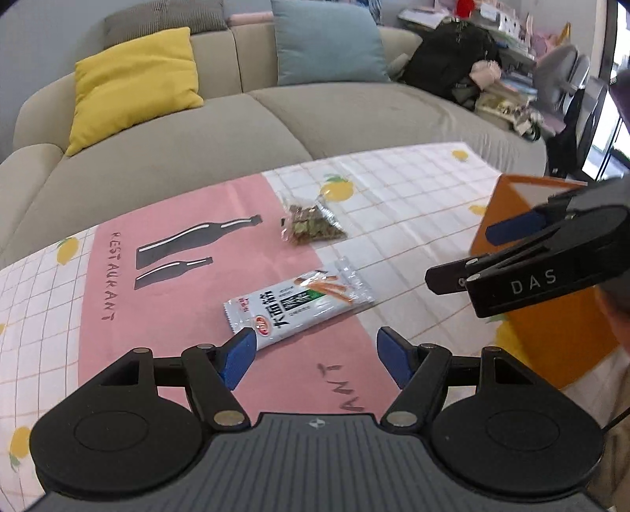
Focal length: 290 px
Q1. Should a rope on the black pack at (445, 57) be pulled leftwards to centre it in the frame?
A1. yes

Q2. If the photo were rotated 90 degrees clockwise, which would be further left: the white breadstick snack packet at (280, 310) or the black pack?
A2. the white breadstick snack packet

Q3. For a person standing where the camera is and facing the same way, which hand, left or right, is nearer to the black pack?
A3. right

